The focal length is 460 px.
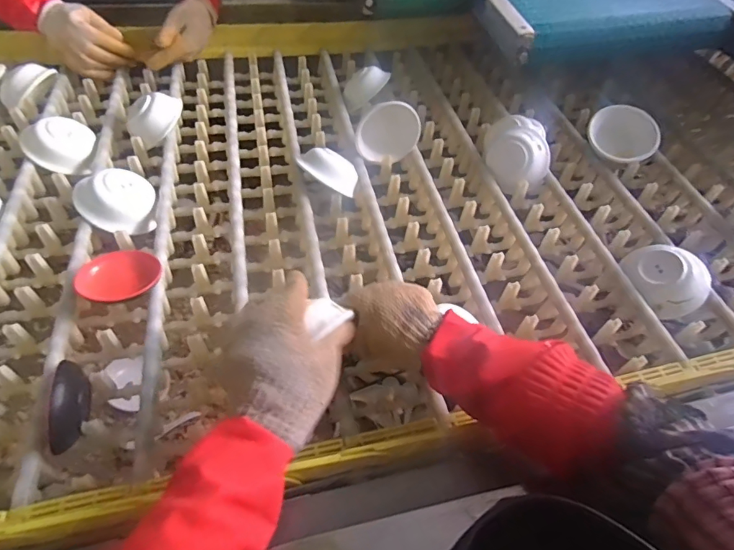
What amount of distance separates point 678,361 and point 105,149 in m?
0.888

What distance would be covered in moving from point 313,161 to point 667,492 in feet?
1.923

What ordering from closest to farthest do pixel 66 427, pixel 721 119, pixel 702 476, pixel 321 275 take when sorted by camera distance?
pixel 702 476 → pixel 66 427 → pixel 321 275 → pixel 721 119

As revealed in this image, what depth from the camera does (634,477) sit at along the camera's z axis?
0.318 metres

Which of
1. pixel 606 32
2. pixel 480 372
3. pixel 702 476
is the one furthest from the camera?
pixel 606 32

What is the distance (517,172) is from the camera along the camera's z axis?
750mm

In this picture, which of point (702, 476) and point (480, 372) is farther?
point (480, 372)

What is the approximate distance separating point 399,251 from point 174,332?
0.338 meters

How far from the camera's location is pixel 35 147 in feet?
2.364

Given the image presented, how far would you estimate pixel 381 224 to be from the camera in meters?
0.670

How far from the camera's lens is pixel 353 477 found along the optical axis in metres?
0.469

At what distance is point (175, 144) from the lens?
0.781 meters

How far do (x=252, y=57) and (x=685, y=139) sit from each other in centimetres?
89.2

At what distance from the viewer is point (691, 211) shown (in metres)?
0.728

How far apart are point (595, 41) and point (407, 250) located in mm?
512

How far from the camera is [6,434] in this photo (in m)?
0.512

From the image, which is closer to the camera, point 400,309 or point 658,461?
point 658,461

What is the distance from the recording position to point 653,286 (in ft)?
1.978

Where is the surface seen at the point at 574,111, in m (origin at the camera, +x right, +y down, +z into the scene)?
(0.426, -0.336, 0.909)

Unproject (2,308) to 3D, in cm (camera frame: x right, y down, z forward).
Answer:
(-47.7, 4.3, 61.5)

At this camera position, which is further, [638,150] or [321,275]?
[638,150]

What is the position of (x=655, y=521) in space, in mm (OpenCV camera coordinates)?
(186, 158, 296)

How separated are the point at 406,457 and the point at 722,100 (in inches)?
39.82
